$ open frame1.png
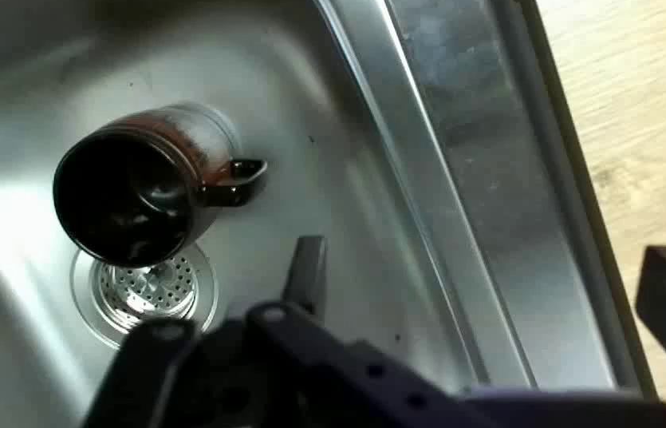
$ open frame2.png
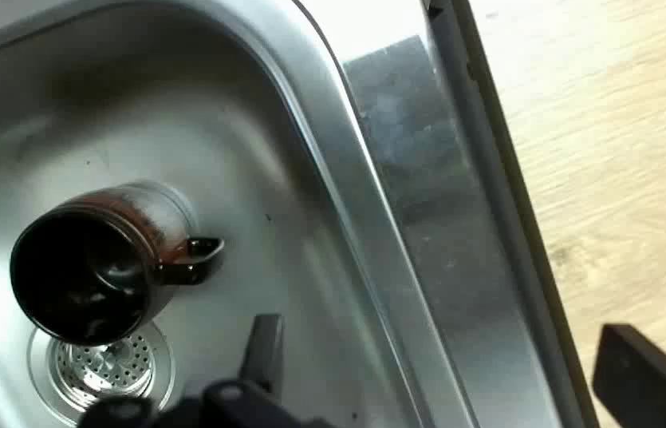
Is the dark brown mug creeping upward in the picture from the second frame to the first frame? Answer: yes
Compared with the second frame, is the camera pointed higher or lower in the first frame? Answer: lower
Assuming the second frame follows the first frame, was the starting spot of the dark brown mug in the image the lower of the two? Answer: no
